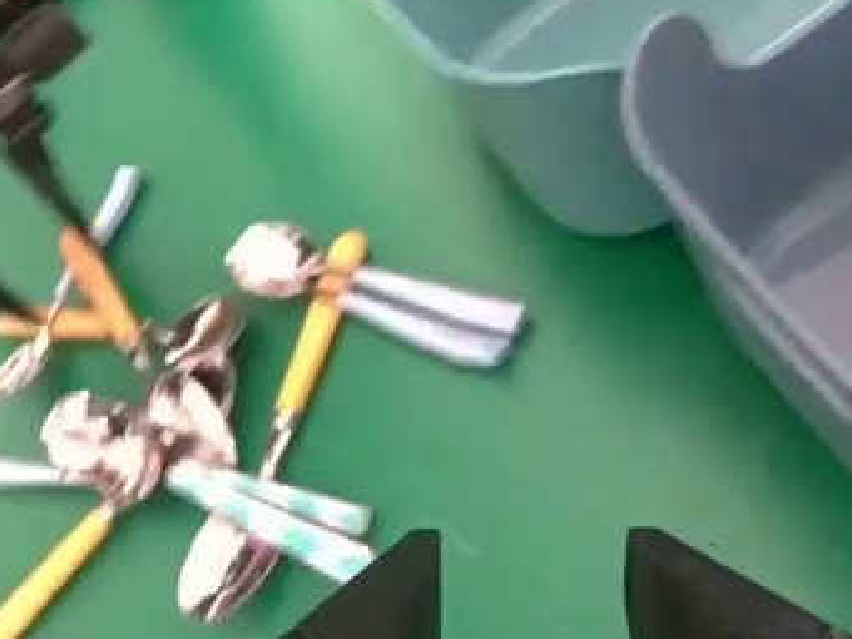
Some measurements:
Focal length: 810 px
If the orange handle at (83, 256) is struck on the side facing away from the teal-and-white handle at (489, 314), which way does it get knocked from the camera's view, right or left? right
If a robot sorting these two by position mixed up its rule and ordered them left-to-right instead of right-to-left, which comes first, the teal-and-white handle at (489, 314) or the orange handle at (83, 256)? the orange handle
